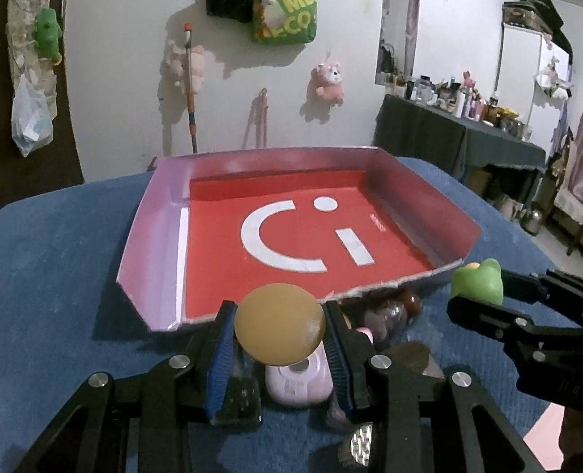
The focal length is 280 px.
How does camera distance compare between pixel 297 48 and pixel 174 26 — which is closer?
pixel 174 26

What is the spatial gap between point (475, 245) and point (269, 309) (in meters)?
0.34

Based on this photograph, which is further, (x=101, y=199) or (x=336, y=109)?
(x=336, y=109)

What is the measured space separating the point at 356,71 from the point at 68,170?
1.69m

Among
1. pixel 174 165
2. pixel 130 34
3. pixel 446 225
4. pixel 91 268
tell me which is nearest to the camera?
pixel 91 268

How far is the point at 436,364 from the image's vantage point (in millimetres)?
170

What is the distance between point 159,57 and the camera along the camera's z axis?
1.04m

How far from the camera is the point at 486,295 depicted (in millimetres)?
129

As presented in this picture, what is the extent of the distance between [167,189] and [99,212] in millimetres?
116

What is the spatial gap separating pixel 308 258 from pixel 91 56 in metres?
1.50

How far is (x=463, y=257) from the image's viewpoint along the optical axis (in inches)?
9.88

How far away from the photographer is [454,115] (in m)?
1.29

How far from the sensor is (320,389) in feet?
0.51

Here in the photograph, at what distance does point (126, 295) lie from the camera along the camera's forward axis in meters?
0.16

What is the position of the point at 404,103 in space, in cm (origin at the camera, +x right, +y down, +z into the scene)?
(66.3, -76.6, 137.4)

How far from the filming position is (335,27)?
46.76 inches

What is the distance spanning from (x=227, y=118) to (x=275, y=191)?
1172 millimetres

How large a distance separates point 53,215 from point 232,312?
41.0 centimetres

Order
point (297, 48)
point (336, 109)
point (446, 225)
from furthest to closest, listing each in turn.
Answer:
point (336, 109) → point (297, 48) → point (446, 225)

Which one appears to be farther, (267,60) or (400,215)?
(267,60)

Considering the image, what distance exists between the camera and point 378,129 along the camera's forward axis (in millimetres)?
1638

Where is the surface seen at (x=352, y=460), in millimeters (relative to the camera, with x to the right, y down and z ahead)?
(36, 124, 113)

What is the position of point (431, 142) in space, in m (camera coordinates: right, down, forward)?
(0.733, -0.488, 1.243)
